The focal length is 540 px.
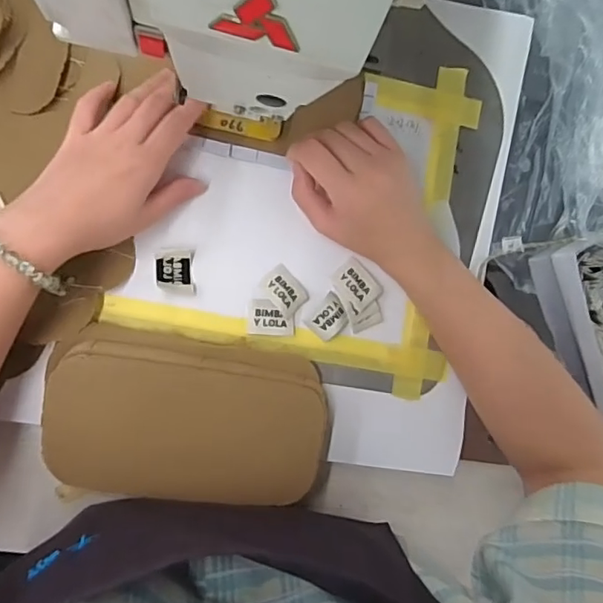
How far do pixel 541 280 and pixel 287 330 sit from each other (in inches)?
9.53

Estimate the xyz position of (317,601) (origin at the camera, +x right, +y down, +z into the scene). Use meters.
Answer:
(0.009, 0.165, 0.295)

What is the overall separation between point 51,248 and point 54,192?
0.038 metres

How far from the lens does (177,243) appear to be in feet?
1.359

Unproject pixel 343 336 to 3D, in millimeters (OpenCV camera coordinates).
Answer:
(34, 28, 432)

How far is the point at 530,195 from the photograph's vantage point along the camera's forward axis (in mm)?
505

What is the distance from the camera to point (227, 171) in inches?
16.52

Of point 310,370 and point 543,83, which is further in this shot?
point 543,83

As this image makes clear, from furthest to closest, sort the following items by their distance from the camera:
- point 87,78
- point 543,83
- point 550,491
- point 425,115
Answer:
point 543,83
point 425,115
point 87,78
point 550,491

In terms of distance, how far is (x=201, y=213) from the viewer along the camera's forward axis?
0.417 m

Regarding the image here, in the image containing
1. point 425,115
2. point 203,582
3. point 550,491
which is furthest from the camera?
point 425,115

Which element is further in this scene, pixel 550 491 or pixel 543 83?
pixel 543 83

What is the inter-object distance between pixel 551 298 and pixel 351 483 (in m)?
0.242

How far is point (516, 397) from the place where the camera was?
384 mm

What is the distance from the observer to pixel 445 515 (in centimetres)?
46.8

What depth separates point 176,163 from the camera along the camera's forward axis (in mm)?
413

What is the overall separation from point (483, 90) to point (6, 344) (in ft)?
1.375

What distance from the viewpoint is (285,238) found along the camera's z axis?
0.426m

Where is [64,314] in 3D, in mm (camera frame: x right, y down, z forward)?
(-172, 9, 390)

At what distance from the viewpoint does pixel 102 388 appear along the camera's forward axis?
377 millimetres

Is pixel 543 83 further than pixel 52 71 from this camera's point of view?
Yes

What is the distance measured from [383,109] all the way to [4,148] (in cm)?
29.0

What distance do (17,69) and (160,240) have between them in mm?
152
